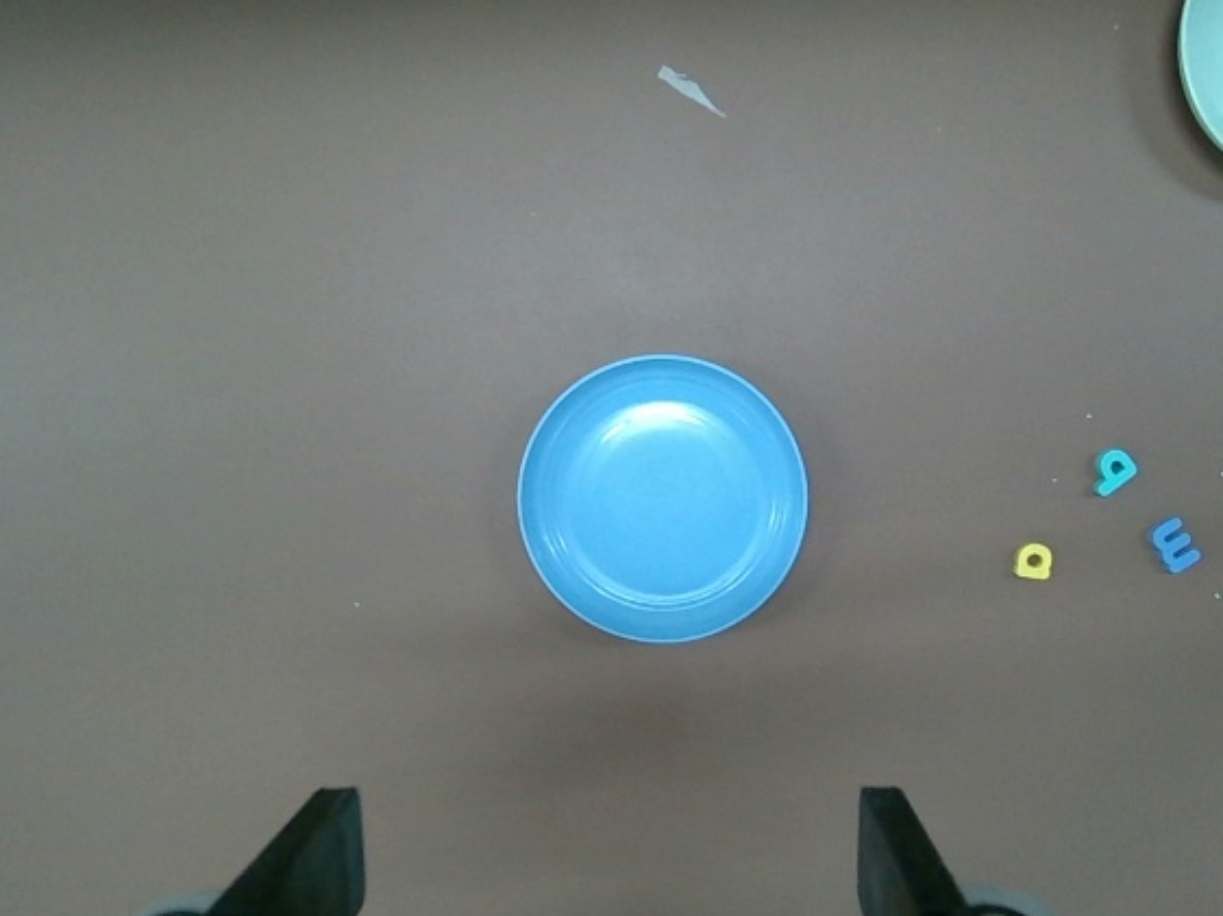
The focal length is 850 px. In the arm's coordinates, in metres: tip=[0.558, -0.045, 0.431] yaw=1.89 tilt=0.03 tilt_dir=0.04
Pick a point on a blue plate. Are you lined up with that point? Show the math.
Blue plate: pixel (662, 477)
Where the gripper would land: (656, 506)
Error right in the picture: about 0.005 m
Error up in the picture: about 0.021 m
Picture right, in the arm's axes = (cos(yaw), sin(yaw)) = (cos(1.89), sin(1.89)) = (-0.314, 0.949)
Picture up, in the arm's axes = (-sin(yaw), cos(yaw)) = (-0.949, -0.314)
Move = error right * picture right + error up * picture up = 0.005 * (-0.314, 0.949) + 0.021 * (-0.949, -0.314) = (-0.021, -0.002) m
New position = tip + move = (0.558, -0.045) + (-0.021, -0.002) = (0.537, -0.047) m
Distance to move = sqrt((-0.021)^2 + (-0.002)^2) = 0.021 m
Lined up (within 0.02 m)? 0.021 >= 0.02, so no
